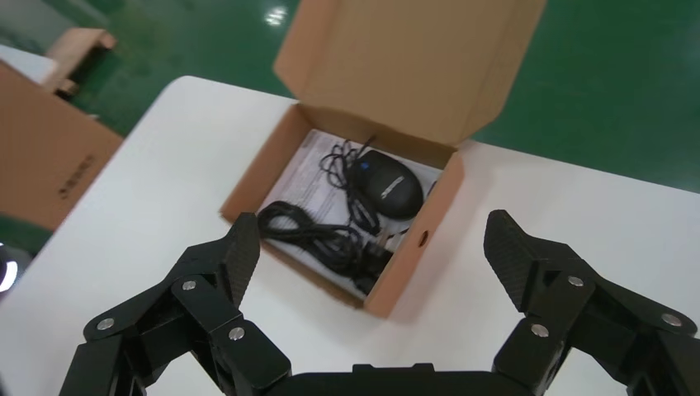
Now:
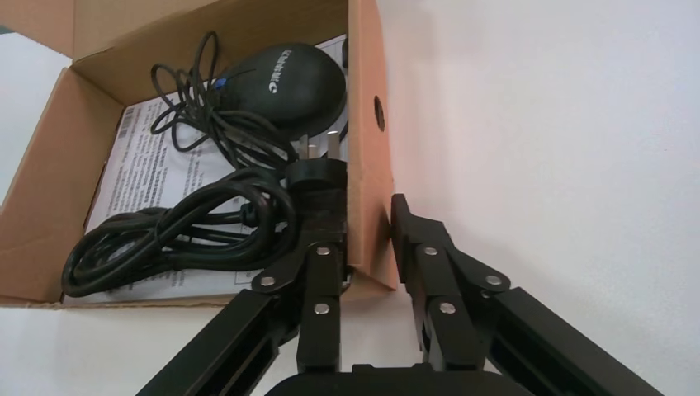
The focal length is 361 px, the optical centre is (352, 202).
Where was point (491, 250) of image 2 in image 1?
[475, 315]
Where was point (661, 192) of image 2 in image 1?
hidden
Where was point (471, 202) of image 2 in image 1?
[471, 288]
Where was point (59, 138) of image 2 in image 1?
[251, 194]
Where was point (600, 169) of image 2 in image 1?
hidden
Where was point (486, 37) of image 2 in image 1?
[500, 197]
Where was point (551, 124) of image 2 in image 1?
hidden
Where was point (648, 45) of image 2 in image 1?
[578, 229]
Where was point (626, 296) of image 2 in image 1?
hidden
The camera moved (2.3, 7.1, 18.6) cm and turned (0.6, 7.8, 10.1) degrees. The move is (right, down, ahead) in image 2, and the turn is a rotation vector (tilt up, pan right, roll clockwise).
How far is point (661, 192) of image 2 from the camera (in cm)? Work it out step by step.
Same point in image 1: hidden, so can't triangulate
Estimated depth ~ 15.2 cm
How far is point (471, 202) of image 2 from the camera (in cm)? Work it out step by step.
Same point in image 1: (471, 288)
Lens distortion: small
Without the rotation = (471, 288) rotated by (-0.6, -7.8, -10.1) degrees = (432, 272)
Parallax in y = 272 - 202 = 70 px
Pixels from centre = 272 - 202 = 70 px
Depth = (focal length * move down - pixels from centre * move ahead) / parallax = (361 * 7.1 - 70 * 18.6) / 70 = (2563.1 - 1302) / 70 = 1261.1 / 70 = 18.0 cm
